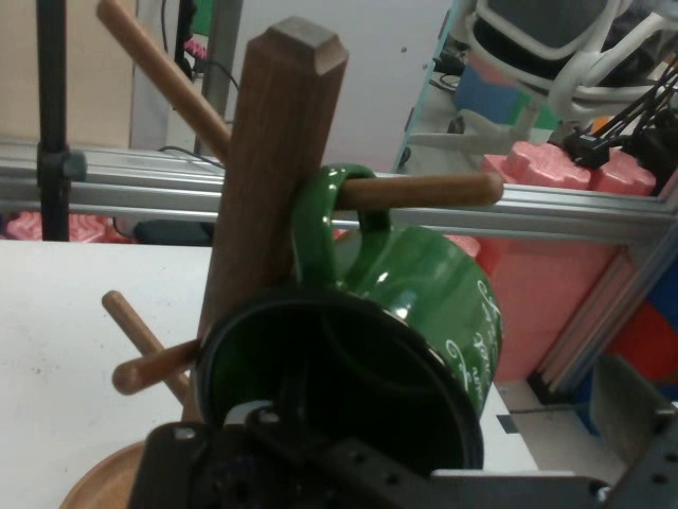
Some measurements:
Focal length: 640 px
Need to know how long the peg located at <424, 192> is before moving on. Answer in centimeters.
roughly 4.9 centimetres
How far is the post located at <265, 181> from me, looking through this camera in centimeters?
roughly 19.5 centimetres
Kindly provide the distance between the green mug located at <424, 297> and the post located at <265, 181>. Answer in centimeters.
roughly 5.9 centimetres
